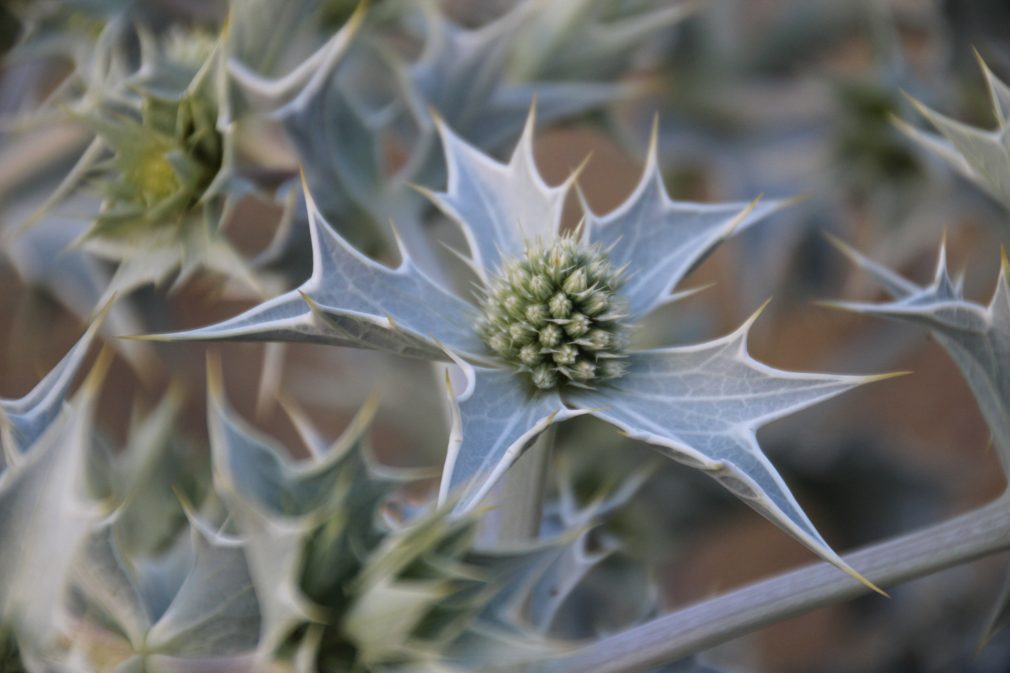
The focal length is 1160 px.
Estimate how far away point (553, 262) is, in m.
0.16
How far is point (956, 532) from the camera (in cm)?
14.9
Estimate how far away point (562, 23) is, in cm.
22.2
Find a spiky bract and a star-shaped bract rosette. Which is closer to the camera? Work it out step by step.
Spiky bract: at (156, 164), depth: about 17.4 cm
Star-shaped bract rosette: at (500, 394), depth: about 14.9 cm
Depths: 14.9 < 17.4
Closer to the camera: star-shaped bract rosette
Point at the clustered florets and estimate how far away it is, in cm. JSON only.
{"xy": [557, 314], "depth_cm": 15.6}
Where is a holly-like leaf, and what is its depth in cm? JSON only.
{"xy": [355, 307], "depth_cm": 14.6}
